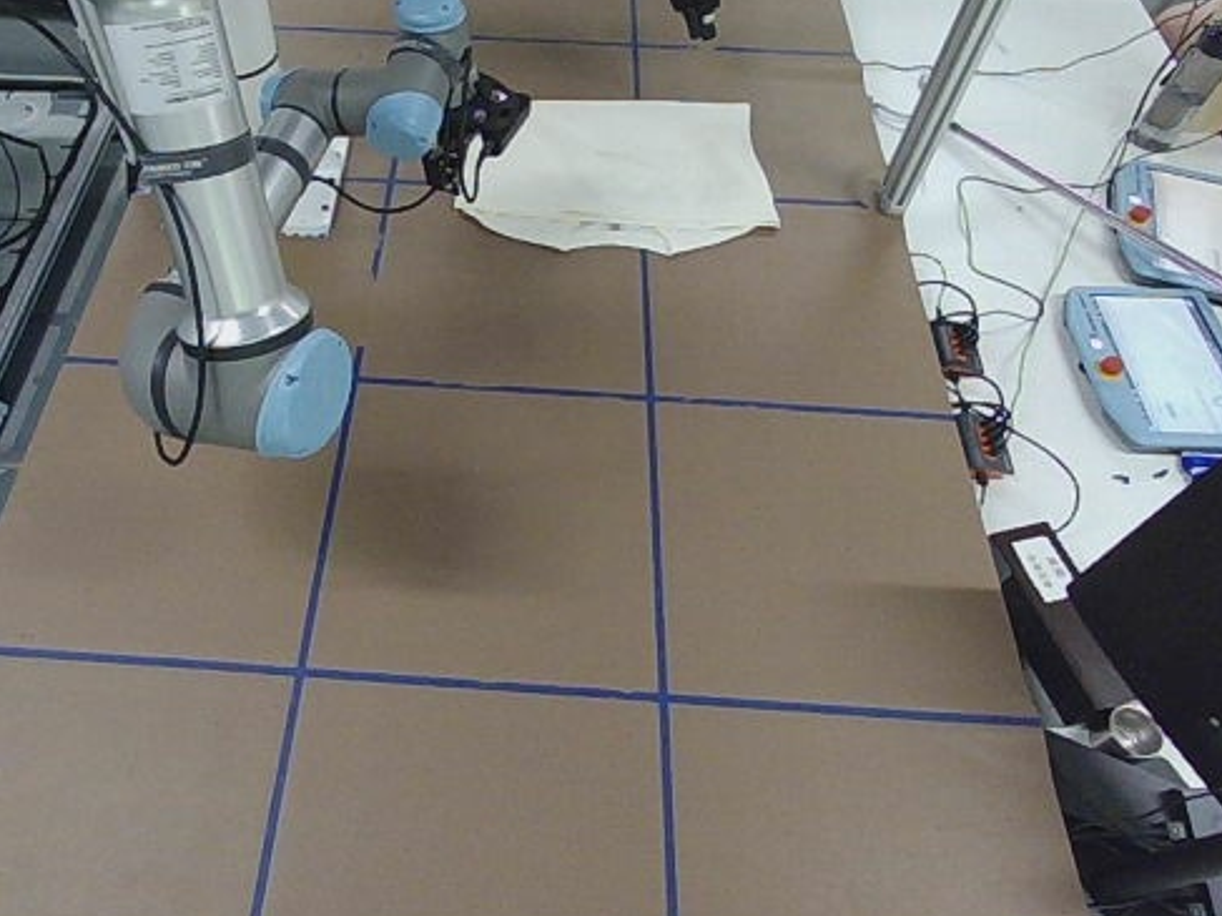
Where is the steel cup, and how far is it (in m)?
(1135, 729), 1.065 m
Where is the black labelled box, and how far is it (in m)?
(1075, 676), 1.074 m
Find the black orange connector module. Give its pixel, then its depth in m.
(957, 337), 1.378 m
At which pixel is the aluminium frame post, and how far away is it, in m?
(989, 13), 1.151 m
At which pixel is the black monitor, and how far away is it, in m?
(1188, 606), 0.865 m
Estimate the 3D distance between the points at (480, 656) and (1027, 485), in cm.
81.4
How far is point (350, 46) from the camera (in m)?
1.689
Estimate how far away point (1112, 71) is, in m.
1.832
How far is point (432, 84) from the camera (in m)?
1.001
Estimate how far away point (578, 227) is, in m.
1.414
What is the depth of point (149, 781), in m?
0.956
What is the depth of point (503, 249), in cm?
139.5
